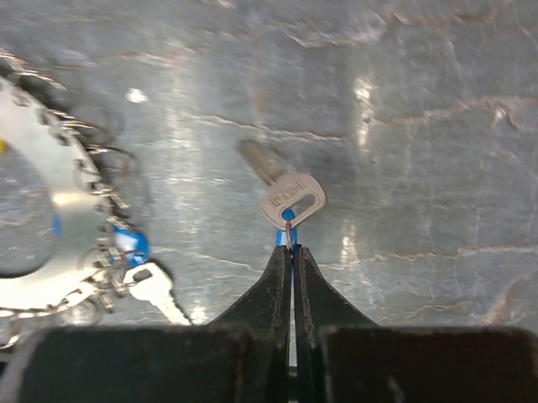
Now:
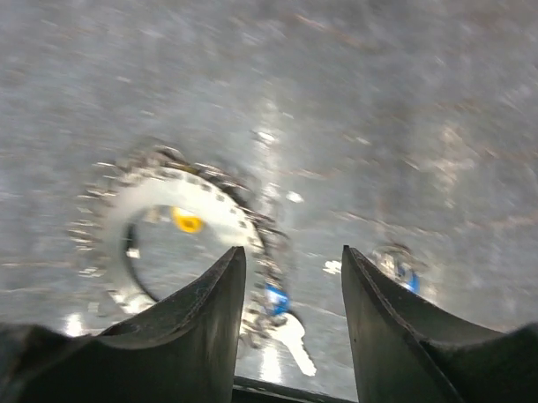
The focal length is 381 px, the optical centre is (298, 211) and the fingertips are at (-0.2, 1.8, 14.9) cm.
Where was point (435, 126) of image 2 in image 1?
out of view
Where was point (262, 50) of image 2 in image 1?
out of view
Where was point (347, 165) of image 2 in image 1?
[205, 42]
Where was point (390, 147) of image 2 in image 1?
[262, 12]
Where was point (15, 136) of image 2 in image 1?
out of view
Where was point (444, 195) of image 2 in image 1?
[340, 82]
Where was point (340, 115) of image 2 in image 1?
out of view
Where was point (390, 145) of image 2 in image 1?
[262, 7]
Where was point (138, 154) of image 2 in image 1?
out of view
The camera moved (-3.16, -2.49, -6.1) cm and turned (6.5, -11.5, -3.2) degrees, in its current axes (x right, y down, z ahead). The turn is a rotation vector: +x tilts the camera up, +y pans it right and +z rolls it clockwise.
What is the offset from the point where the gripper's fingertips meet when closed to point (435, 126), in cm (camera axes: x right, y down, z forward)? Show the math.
Match in image 1: out of view, so can't triangulate
Estimated depth: about 20.9 cm
Right of the camera = (x - centre x) * depth / focal length = (435 - 298) * 20.9 / 381 = 7.5 cm
Down from the camera = (y - centre y) * depth / focal length = (126 - 211) * 20.9 / 381 = -4.7 cm
Offset = (right, down, depth) - fingertips = (7.5, -4.7, 20.9) - (-0.2, 1.8, 14.9) = (7.7, -6.5, 6.0) cm
Between the fingers? no
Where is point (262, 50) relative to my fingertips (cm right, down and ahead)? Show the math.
Match in image 1: out of view, so can't triangulate
Estimated depth: about 22.0 cm
Right of the camera = (x - centre x) * depth / focal length = (262 - 298) * 22.0 / 381 = -2.1 cm
Down from the camera = (y - centre y) * depth / focal length = (50 - 211) * 22.0 / 381 = -9.3 cm
Offset = (right, down, depth) - fingertips = (-2.1, -9.3, 22.0) - (-0.2, 1.8, 14.9) = (-1.9, -11.1, 7.1) cm
Between the fingers? no
